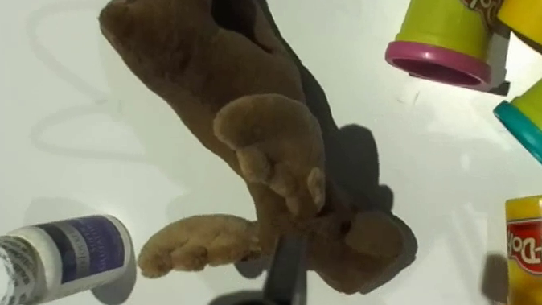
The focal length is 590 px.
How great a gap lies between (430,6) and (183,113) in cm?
12.8

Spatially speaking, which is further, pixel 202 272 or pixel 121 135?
pixel 121 135

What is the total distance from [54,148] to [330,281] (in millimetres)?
236

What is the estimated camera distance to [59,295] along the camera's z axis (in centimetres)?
36.1

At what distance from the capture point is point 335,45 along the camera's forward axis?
12.80 inches

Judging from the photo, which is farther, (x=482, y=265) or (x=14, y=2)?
(x=14, y=2)

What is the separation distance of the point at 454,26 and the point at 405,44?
0.023m

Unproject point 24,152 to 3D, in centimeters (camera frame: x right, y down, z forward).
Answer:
(-17.3, 0.1, 45.1)

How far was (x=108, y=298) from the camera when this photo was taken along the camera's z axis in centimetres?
41.5

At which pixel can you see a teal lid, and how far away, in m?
[539,145], 0.227 m

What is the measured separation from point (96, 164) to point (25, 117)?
7.3 centimetres

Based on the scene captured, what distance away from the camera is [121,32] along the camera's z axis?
0.273m

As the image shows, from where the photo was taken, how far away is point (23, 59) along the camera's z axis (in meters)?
0.448

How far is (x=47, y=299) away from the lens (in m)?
0.356

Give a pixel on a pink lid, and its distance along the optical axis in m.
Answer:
[438,61], 0.248 m

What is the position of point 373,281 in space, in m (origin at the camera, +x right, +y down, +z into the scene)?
(0.056, 0.071, 0.317)

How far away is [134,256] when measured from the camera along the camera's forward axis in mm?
402

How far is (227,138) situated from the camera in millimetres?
253

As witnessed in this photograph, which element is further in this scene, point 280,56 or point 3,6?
point 3,6
